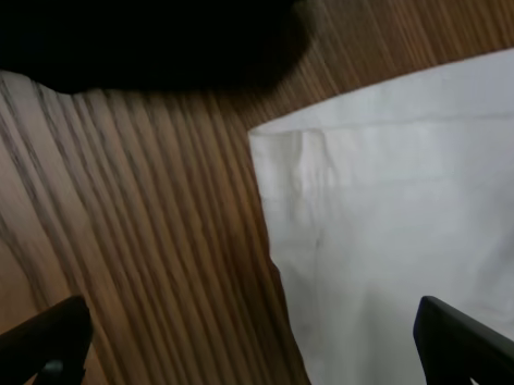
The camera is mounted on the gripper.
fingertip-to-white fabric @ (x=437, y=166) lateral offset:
right 7.9 centimetres
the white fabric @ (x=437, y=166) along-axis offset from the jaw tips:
6.9 centimetres
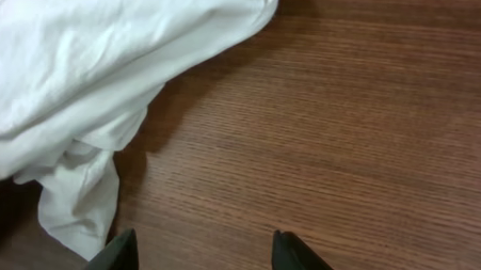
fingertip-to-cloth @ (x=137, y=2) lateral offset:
left 4.6 centimetres
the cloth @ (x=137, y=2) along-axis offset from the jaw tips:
14.3 centimetres
